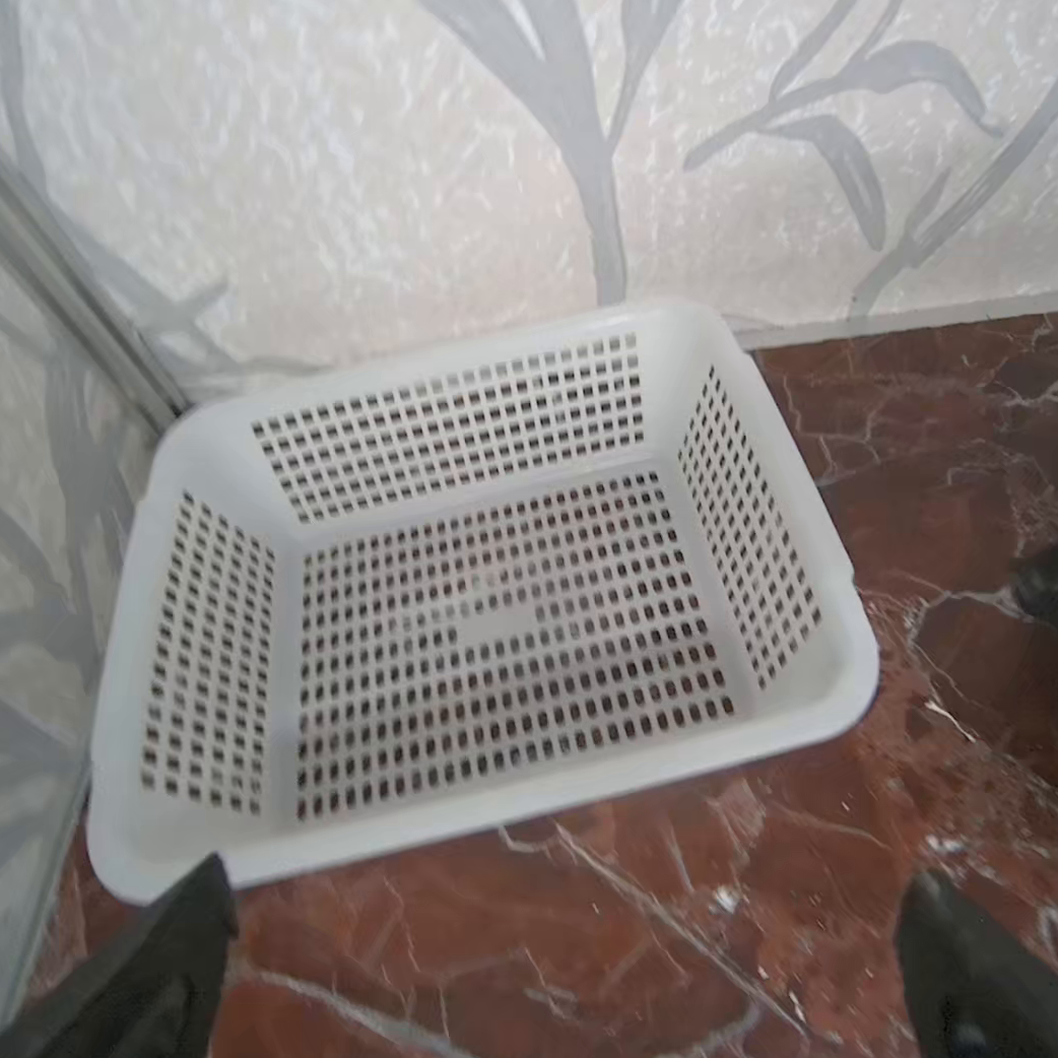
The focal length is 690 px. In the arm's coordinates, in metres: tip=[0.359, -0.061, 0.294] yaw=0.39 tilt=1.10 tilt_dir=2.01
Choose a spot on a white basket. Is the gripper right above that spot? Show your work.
White basket: pixel (484, 594)
Where the gripper would land: (620, 1019)
Gap right in the image: about -0.073 m
Gap up in the image: about 0.216 m
Image right, in the arm's axes = (cos(yaw), sin(yaw)) = (cos(0.39), sin(0.39)) = (0.925, 0.380)
Image up, in the arm's axes = (-sin(yaw), cos(yaw)) = (-0.380, 0.925)
Move = gap right * image right + gap up * image up = -0.073 * (0.925, 0.380) + 0.216 * (-0.380, 0.925) = (-0.150, 0.172) m
Target = tip + move = (0.359, -0.061) + (-0.150, 0.172) = (0.209, 0.111) m
Distance to move = sqrt((-0.150)^2 + 0.172^2) = 0.228 m
Lined up (within 0.02 m)? 0.228 >= 0.02, so no
